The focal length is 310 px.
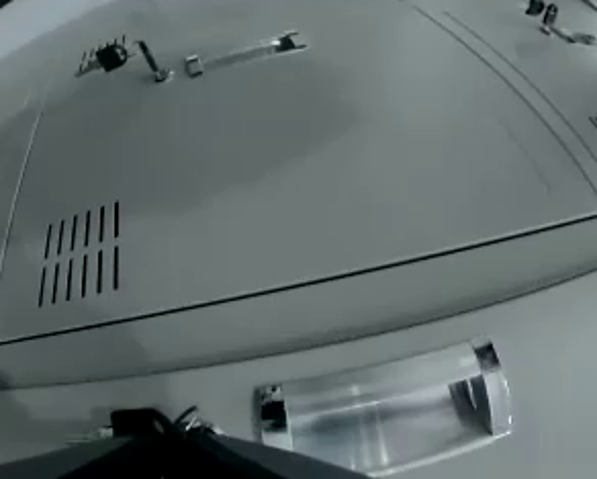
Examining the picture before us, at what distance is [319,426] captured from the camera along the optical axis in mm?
131

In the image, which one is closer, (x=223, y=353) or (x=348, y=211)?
(x=223, y=353)

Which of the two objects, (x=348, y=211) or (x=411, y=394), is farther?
(x=348, y=211)

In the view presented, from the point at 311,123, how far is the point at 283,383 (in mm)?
170

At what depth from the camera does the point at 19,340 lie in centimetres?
13.0

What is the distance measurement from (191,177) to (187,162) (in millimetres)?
14

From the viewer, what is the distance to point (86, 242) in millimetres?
166

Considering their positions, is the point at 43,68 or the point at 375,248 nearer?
the point at 375,248

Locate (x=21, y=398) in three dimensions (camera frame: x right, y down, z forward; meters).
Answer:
(-0.154, 0.090, 0.113)

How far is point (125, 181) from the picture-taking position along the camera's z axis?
19.3 cm

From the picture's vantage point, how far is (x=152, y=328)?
14.4 cm

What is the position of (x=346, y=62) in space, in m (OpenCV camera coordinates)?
(0.047, -0.149, 0.265)

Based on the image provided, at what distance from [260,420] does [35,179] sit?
0.25 m

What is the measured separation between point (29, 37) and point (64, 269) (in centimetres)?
56.4

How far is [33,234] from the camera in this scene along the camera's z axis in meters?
0.17

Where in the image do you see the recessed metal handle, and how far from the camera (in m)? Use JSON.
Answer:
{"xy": [375, 410], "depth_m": 0.137}

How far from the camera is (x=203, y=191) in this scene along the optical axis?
0.19 m

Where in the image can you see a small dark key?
[144,426]

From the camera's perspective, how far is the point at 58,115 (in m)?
0.24
